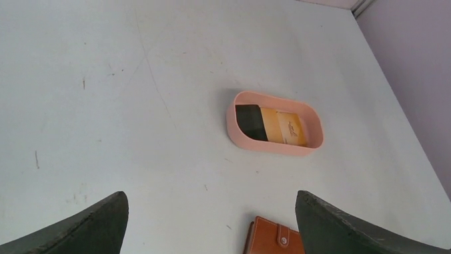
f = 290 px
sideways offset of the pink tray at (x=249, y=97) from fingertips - right 68 millimeters
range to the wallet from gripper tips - 322 millimeters
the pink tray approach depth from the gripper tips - 349 millimeters
